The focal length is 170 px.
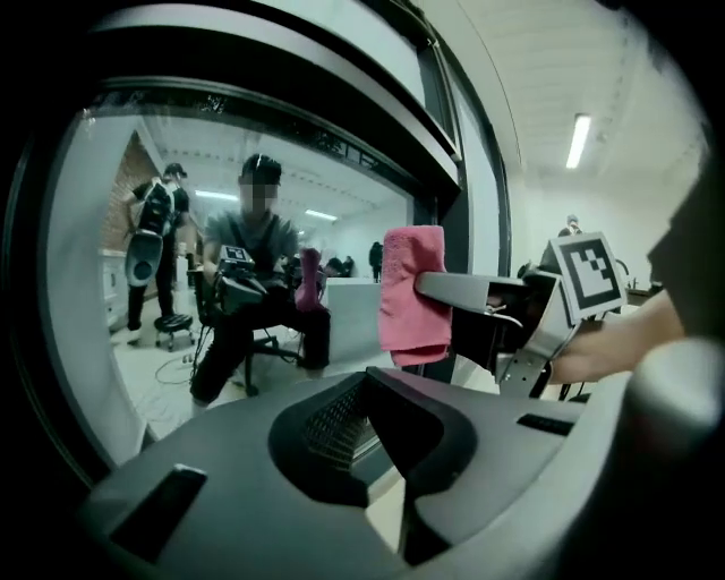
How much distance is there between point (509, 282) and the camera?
110 millimetres

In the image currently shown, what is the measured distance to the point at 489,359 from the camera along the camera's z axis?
12.2 centimetres

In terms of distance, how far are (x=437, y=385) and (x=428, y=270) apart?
11.4 cm

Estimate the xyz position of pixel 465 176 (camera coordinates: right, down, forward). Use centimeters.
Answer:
(29.9, -34.0, 41.7)

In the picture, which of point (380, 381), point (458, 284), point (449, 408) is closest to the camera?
point (449, 408)

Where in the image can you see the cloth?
(411, 296)

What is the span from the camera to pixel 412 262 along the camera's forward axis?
6.35 inches

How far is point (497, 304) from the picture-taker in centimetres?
11.6

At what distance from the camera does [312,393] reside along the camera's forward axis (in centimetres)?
7.0

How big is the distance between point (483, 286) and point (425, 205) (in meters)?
0.427

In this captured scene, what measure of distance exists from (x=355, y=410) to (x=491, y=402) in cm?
7.4

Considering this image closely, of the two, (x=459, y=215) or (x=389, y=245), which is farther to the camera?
(x=459, y=215)

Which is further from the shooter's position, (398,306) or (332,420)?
(398,306)

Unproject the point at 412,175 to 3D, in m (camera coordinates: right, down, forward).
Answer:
(0.120, -0.289, 0.379)

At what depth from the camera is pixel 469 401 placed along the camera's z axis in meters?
0.056

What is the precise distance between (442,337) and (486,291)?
57 mm

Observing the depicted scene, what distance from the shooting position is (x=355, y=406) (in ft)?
0.294

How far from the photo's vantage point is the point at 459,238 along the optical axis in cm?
44.9
